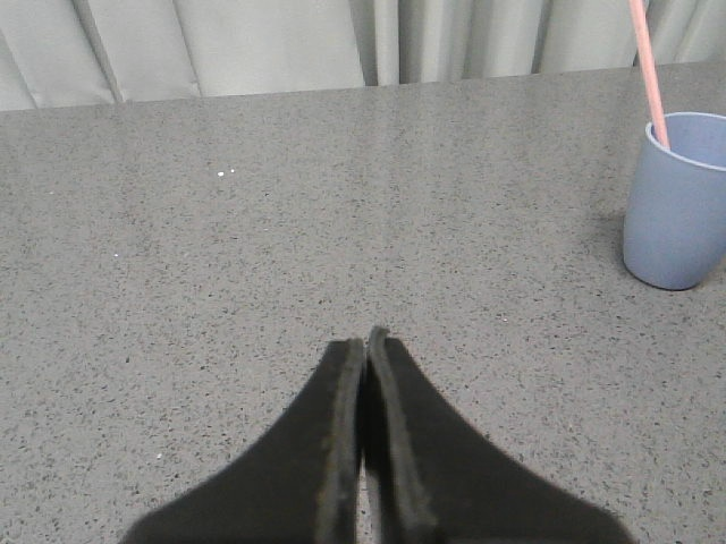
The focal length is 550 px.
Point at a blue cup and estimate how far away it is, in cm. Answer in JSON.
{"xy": [674, 237], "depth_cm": 36.3}
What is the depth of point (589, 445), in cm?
30.3
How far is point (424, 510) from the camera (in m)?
0.061
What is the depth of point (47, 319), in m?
0.380
